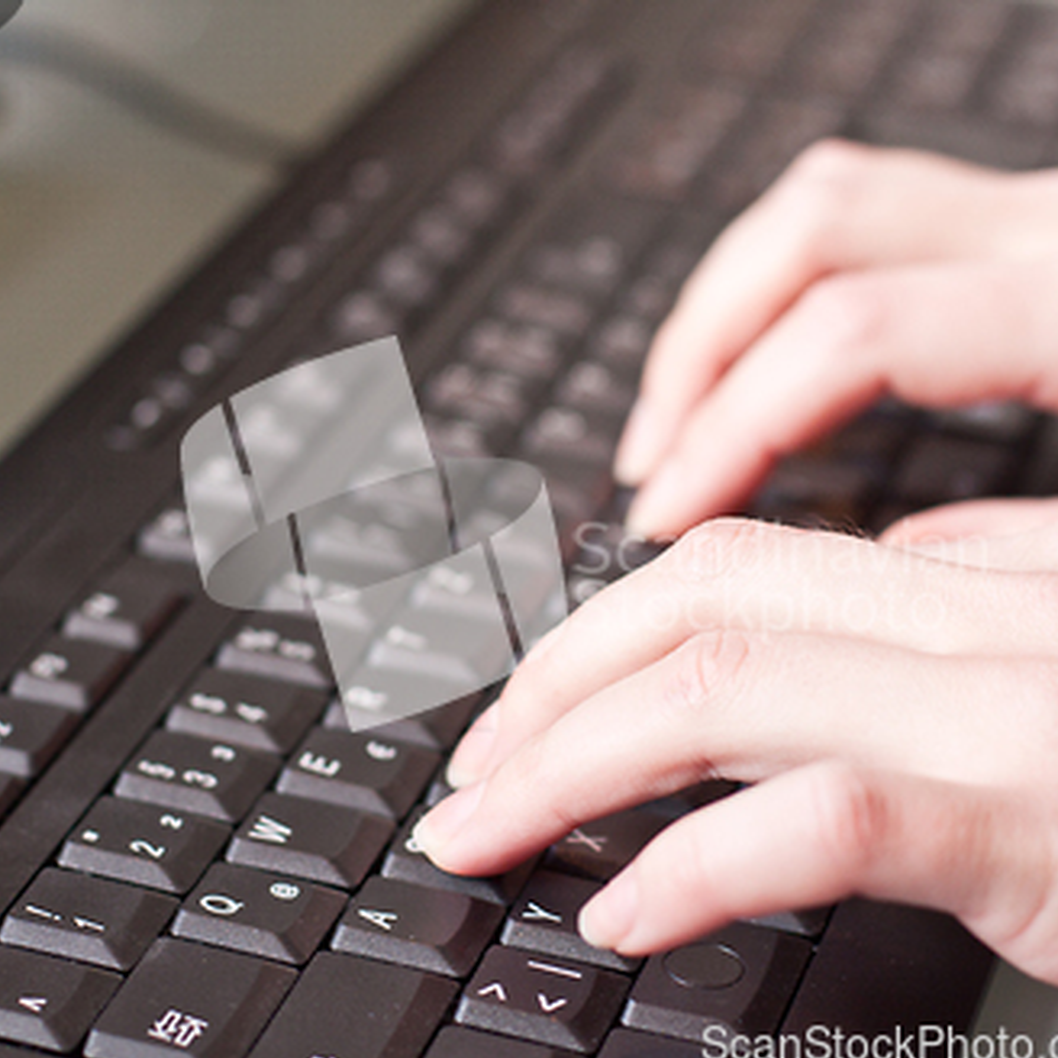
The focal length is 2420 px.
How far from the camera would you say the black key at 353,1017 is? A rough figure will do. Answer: 27 centimeters
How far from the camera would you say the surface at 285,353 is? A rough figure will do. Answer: 37 centimeters
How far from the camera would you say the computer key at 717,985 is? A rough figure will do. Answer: 27 centimeters
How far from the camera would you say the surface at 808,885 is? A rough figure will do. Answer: 26 centimeters
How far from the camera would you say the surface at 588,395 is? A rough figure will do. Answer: 37 centimeters
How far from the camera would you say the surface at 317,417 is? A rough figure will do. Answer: 35 centimeters
